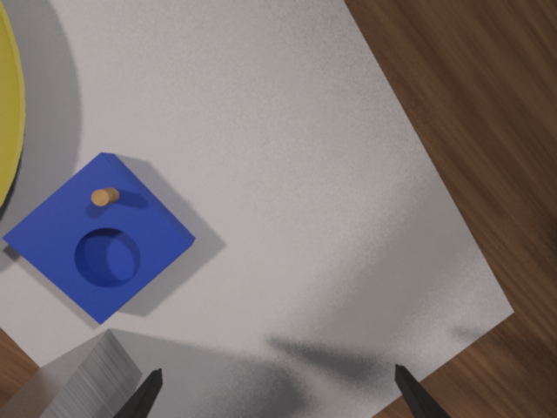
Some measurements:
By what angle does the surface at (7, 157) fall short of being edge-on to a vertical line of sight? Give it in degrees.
About 59°
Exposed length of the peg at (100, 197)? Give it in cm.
About 1.3 centimeters
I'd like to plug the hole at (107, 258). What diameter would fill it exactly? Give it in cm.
About 3.3 centimeters
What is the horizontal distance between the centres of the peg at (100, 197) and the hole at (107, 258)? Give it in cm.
About 3.3 centimeters
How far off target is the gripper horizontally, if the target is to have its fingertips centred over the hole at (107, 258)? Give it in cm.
About 9.7 centimeters
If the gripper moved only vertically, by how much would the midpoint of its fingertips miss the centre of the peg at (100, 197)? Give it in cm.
About 11.3 centimeters
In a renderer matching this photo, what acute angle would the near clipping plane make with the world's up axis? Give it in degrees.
About 79°
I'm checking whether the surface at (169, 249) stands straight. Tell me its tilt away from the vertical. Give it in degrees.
About 90°
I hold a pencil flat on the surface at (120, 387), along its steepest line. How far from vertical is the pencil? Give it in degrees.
About 0°
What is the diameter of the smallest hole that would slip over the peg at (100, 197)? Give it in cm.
About 0.8 centimeters
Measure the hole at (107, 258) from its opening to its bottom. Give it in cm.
About 1.1 centimeters
